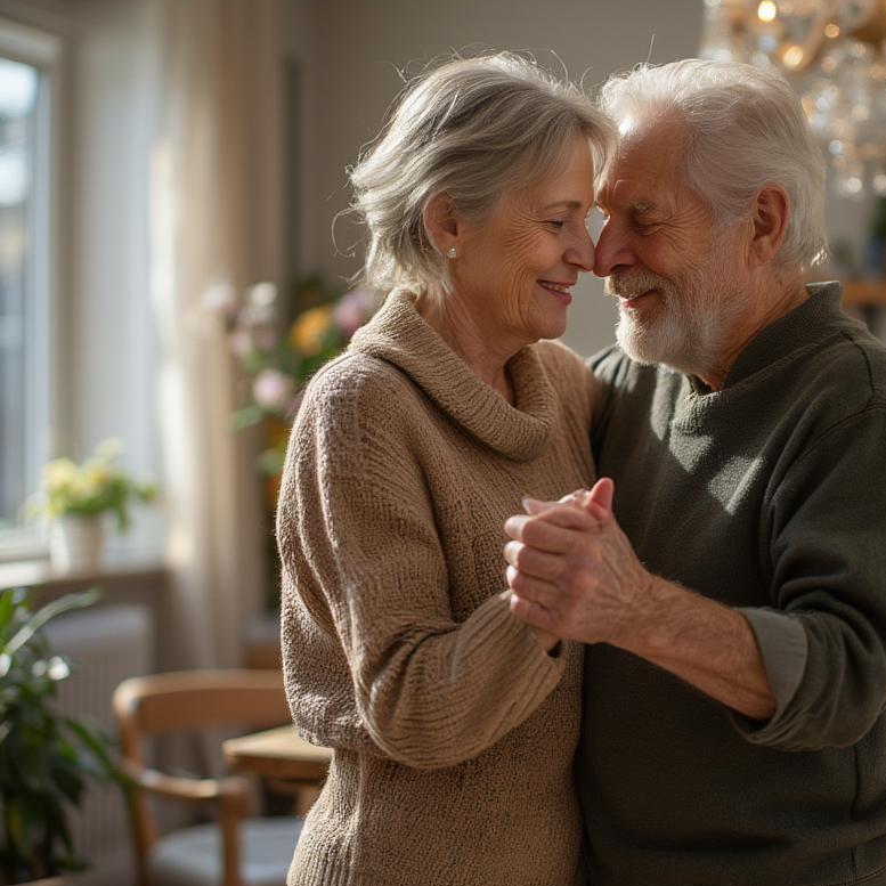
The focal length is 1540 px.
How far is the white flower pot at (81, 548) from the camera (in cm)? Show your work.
Opposite edges: (76, 515), (76, 574)
True size ≈ 17.4 cm
Size in pixels = 574 − 515 = 59 px
Depth = focal length × true size ÷ size in pixels = 1540 × 17.4 ÷ 59 = 454.2 cm
